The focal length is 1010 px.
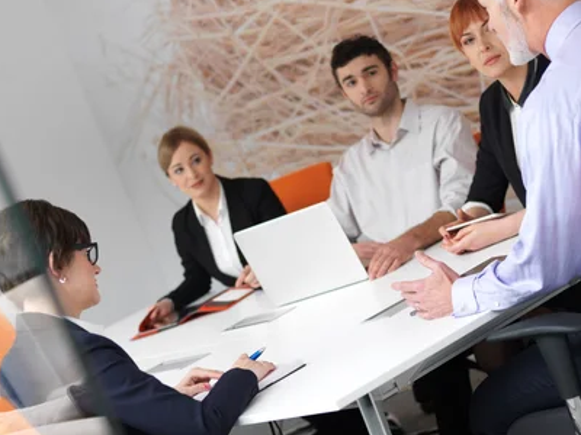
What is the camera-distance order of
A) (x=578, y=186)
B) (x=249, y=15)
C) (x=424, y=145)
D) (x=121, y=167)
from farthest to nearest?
1. (x=121, y=167)
2. (x=249, y=15)
3. (x=424, y=145)
4. (x=578, y=186)

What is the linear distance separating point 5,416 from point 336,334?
5.70 ft

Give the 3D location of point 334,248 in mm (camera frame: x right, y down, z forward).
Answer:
(126, 89, 2864)

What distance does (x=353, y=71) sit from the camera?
11.8 ft

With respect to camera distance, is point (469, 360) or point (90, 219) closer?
point (469, 360)

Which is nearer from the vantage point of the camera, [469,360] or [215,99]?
[469,360]

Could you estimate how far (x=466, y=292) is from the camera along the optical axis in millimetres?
2100

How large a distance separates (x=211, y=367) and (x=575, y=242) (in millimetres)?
998

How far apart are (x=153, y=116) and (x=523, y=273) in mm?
4632

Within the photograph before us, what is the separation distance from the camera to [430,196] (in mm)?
3614

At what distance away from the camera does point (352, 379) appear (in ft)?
6.25

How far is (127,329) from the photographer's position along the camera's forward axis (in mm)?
3669

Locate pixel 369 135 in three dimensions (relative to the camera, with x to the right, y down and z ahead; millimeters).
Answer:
(297, -307, 3770)

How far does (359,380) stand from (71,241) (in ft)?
2.00

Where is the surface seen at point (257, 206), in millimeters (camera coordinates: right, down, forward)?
(-122, -40, 3762)

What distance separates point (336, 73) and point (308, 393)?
1.99 m

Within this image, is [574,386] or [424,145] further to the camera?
[424,145]

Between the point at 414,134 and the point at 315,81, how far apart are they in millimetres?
1945

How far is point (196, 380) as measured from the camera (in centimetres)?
226

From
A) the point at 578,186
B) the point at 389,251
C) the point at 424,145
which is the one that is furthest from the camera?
the point at 424,145

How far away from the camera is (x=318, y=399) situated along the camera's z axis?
6.05ft

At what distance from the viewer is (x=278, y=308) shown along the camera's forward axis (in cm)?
300

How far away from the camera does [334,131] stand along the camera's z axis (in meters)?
5.51
